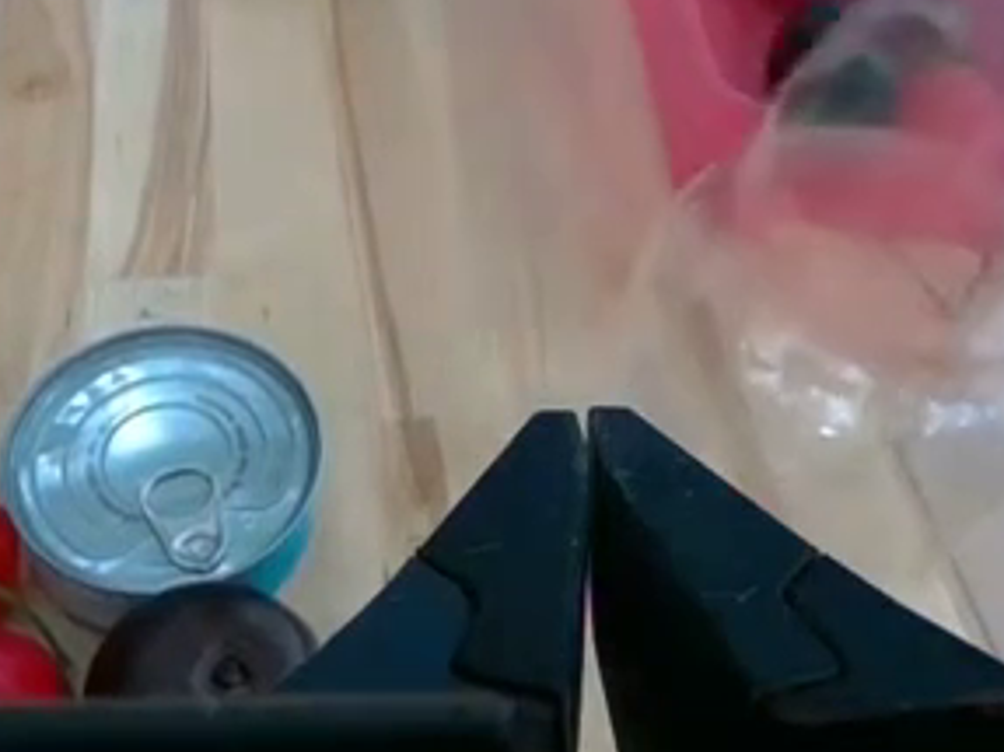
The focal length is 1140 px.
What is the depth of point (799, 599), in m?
0.069
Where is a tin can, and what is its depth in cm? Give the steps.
Location: (166, 449)
Edges: (3, 502), (319, 436)
Size in pixels = sqrt((319 - 3)**2 + (502 - 436)**2) = 323 px
True size ~ 8.4 cm
Depth = focal length * true size / size in pixels = 1140 * 8.4 / 323 = 29.6 cm
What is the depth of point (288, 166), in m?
0.438
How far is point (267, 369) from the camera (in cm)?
33.6
